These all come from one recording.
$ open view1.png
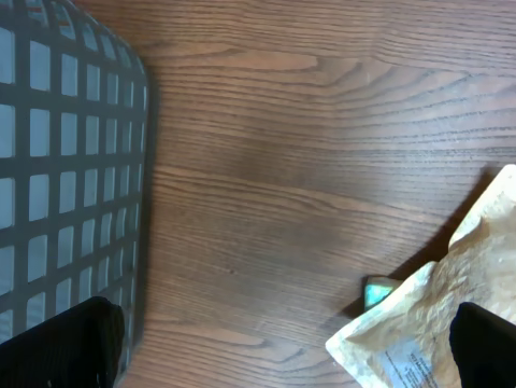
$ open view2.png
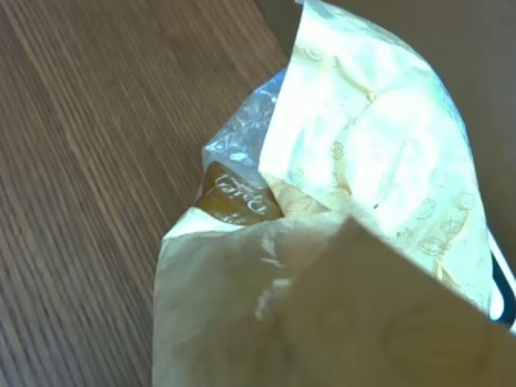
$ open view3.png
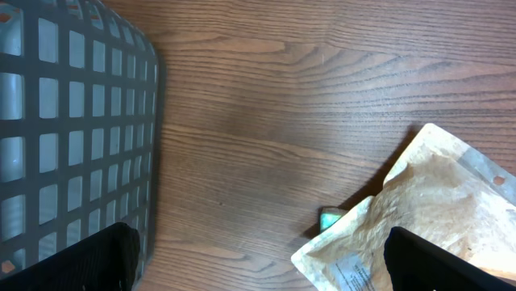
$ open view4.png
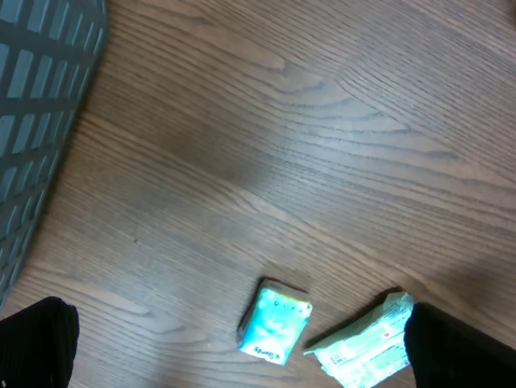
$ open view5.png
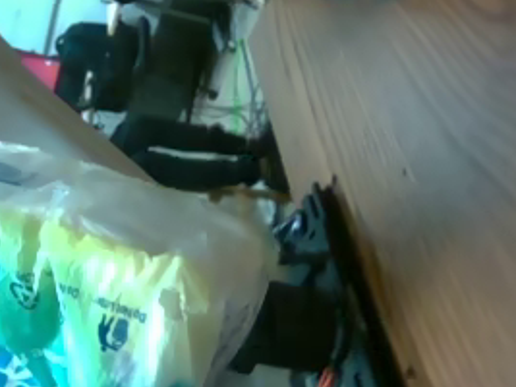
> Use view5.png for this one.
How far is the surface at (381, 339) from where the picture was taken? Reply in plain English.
The surface at (381, 339) appears at a camera distance of 0.480 m.
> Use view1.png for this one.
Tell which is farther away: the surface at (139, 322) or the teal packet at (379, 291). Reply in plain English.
As for the surface at (139, 322) and the teal packet at (379, 291), the farther away is the surface at (139, 322).
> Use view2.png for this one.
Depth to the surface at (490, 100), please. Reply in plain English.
The range from the camera to the surface at (490, 100) is 0.250 m.
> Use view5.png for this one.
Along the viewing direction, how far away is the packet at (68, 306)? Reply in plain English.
The packet at (68, 306) has a depth from the camera of 0.079 m.
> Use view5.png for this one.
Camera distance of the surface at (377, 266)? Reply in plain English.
The distance between the lens and the surface at (377, 266) is 0.524 m.
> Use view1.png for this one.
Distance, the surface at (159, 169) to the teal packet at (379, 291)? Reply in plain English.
The distance separating the surface at (159, 169) and the teal packet at (379, 291) is roughly 0.245 m.
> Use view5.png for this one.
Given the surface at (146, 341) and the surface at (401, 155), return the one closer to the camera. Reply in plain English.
Comparing the surface at (146, 341) with the surface at (401, 155), the nearer to the camera is the surface at (146, 341).
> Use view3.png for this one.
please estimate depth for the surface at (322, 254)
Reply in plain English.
The surface at (322, 254) lies at roughly 0.297 m from the camera.
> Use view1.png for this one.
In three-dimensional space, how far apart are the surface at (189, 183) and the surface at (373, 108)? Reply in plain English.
The segment joining the surface at (189, 183) and the surface at (373, 108) has a length of 0.194 m.
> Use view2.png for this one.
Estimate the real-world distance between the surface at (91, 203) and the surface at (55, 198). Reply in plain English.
As the crow flies, the surface at (91, 203) to the surface at (55, 198) is 0.017 m.
